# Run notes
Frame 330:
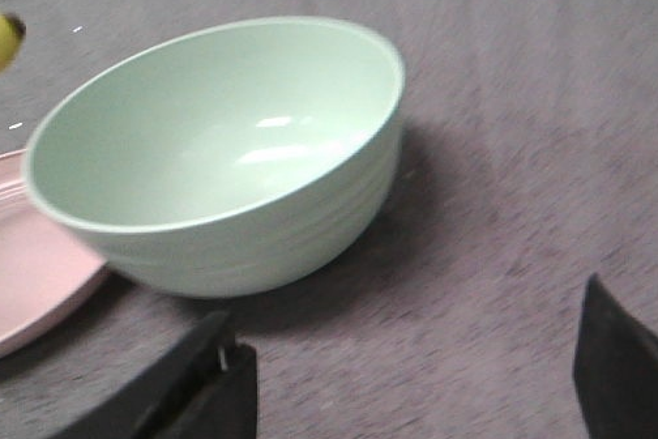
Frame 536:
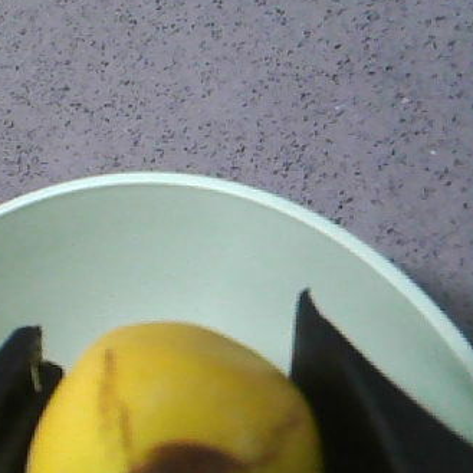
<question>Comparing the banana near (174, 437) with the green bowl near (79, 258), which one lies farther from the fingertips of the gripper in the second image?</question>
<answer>the green bowl</answer>
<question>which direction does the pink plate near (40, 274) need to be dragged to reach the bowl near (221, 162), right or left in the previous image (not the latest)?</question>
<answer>right</answer>
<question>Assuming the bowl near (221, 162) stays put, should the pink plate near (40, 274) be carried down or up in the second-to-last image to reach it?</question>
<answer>up</answer>
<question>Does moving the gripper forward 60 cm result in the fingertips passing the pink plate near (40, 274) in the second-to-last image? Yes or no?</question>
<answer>yes</answer>
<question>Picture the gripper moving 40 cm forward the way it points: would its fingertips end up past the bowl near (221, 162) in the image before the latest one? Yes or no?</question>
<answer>yes</answer>
